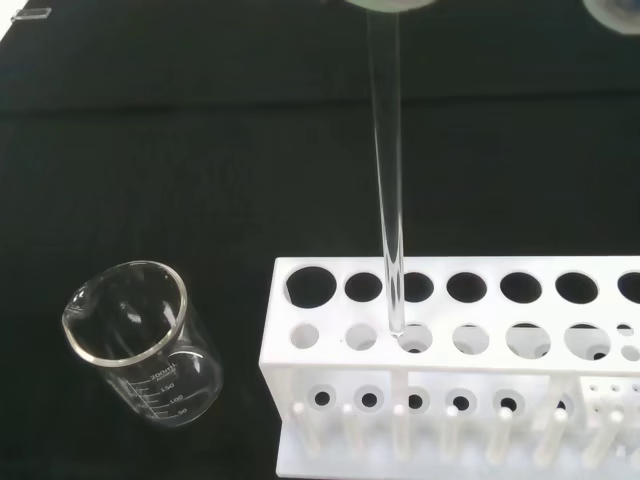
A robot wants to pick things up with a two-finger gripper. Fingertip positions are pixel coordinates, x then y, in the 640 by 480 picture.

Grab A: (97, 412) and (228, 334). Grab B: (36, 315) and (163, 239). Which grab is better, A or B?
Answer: A

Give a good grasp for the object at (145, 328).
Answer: [[73, 381], [206, 292]]

